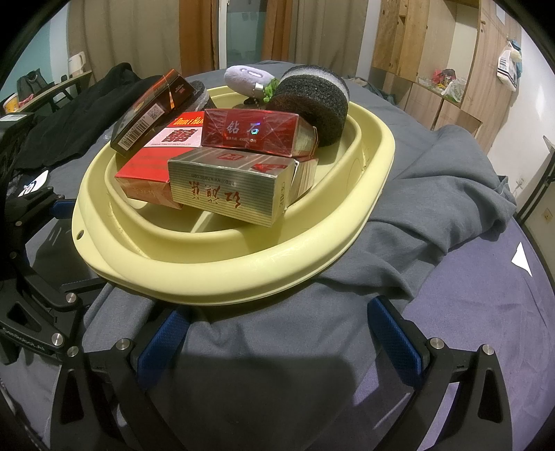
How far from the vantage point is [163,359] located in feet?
0.240

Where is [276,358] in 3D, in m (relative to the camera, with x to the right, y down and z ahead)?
(-0.002, 0.057, 0.090)

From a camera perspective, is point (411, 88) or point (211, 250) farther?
point (411, 88)

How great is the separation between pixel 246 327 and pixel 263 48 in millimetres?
1956

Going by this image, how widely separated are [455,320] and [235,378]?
0.468ft

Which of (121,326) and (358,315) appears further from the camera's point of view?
(358,315)

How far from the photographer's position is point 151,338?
0.231 feet

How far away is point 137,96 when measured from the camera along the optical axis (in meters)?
0.370

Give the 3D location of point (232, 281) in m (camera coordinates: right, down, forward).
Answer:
(-0.017, 0.016, 0.074)

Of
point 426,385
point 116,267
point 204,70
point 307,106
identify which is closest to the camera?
point 426,385

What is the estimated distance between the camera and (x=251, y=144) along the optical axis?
0.328ft

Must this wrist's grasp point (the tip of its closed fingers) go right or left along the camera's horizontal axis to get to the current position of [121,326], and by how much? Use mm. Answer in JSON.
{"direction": "left", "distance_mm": 79}

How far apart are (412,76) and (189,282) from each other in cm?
204.7

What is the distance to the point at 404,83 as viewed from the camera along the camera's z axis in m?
1.323

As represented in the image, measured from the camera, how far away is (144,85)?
37.4 cm

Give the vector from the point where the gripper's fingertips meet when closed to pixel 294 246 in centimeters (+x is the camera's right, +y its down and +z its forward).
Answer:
(0.4, -3.3, -4.9)

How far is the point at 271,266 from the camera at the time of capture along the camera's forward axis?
0.076m

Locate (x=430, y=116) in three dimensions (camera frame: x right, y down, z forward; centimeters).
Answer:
(117.2, -93.5, 121.7)

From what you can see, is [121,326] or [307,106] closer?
[121,326]

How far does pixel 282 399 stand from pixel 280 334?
3.2cm

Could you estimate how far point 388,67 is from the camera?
127.2 cm

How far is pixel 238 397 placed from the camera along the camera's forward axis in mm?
78

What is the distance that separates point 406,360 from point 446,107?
181.8 cm

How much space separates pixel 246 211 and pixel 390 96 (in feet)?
6.292

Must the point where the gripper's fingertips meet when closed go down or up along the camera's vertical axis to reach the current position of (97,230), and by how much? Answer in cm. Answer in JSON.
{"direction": "up", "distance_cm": 4.0}

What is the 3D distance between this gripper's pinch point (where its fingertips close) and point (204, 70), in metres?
1.809

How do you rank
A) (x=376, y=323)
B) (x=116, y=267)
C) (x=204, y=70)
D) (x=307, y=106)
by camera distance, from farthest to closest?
(x=204, y=70) > (x=307, y=106) > (x=376, y=323) > (x=116, y=267)
